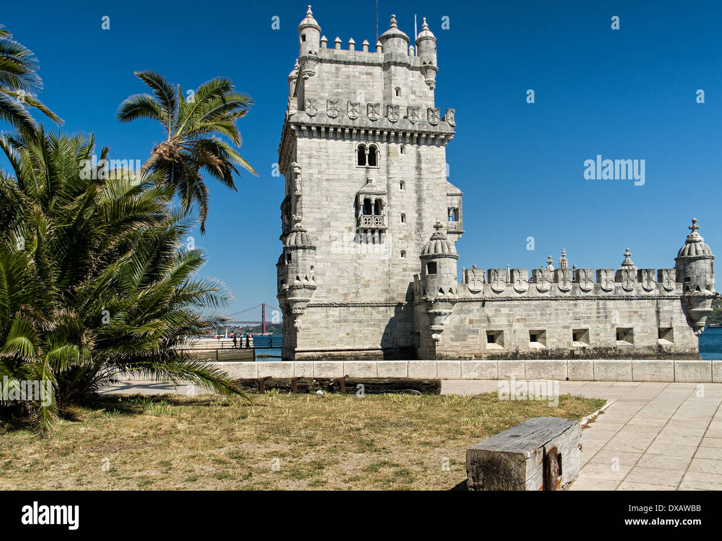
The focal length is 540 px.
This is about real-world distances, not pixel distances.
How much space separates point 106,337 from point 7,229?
3228 mm

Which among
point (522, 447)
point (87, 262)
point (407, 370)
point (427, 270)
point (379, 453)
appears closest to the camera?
point (522, 447)

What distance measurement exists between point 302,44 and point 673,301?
22.0 meters

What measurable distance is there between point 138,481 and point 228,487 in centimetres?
135

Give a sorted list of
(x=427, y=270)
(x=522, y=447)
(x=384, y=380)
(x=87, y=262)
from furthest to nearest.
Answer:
1. (x=427, y=270)
2. (x=384, y=380)
3. (x=87, y=262)
4. (x=522, y=447)

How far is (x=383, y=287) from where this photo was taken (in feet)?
86.5

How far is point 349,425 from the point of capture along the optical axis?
1088 centimetres

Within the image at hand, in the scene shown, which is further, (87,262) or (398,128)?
(398,128)

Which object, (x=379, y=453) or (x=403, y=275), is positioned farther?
(x=403, y=275)

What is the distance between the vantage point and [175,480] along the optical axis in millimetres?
7388

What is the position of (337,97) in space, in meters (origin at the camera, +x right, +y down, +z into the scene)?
(-1.16, -8.67, 27.08)

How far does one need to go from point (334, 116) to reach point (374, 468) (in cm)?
2131

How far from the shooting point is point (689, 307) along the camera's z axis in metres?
25.8

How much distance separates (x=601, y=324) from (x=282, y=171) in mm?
19388

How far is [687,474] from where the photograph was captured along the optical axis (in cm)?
716

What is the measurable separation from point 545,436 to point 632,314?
22.3 m

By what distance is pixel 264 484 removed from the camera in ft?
23.5

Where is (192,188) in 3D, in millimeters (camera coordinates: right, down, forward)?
(-6327, -3081, 20347)

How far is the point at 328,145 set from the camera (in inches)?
1048

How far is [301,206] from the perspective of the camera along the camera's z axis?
84.9 ft

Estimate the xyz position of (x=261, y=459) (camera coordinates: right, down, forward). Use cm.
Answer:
(-156, 295, 845)

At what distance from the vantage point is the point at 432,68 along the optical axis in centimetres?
2822

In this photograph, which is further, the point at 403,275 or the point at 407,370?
the point at 403,275
